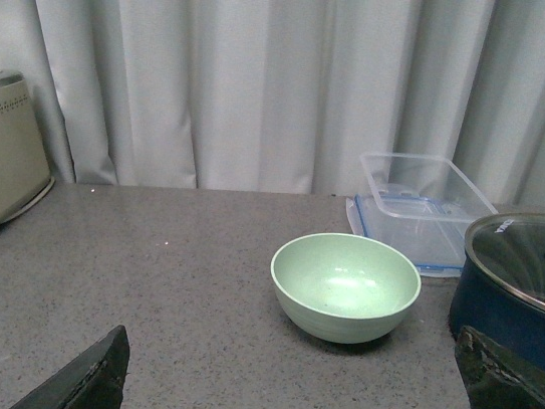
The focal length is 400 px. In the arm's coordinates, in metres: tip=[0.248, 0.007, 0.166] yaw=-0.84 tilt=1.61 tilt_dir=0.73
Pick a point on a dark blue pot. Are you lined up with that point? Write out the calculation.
Dark blue pot: at (521, 291)
Spot straight below the gripper: below the picture
Gap right in the picture ≈ 0.188 m
Gap up in the picture ≈ 0.162 m
Picture right, in the arm's axes = (cos(yaw), sin(yaw)) = (cos(-0.84), sin(-0.84)) = (0.667, -0.745)
Picture up, in the arm's axes = (-sin(yaw), cos(yaw)) = (0.745, 0.667)
Move = gap right × picture right + gap up × picture up = 0.188 × (0.667, -0.745) + 0.162 × (0.745, 0.667) = (0.246, -0.032) m
New position = tip + move = (0.248, 0.007) + (0.246, -0.032) = (0.494, -0.025) m
Distance to move = √(0.246² + (-0.032)²) = 0.248 m
Lined up (within 0.02 m)? 0.248 ≥ 0.02, so no
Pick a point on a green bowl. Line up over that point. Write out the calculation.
Green bowl: at (345, 287)
Spot straight below the gripper: below the picture
Gap right in the picture ≈ 0.090 m
Gap up in the picture ≈ 0.277 m
Picture right, in the arm's axes = (cos(yaw), sin(yaw)) = (cos(-0.84), sin(-0.84)) = (0.667, -0.745)
Picture up, in the arm's axes = (-sin(yaw), cos(yaw)) = (0.745, 0.667)
Move = gap right × picture right + gap up × picture up = 0.090 × (0.667, -0.745) + 0.277 × (0.745, 0.667) = (0.266, 0.118) m
New position = tip + move = (0.248, 0.007) + (0.266, 0.118) = (0.514, 0.125) m
Distance to move = √(0.266² + 0.118²) = 0.291 m
Already lined up (within 0.02 m)? 0.291 ≥ 0.02, so no
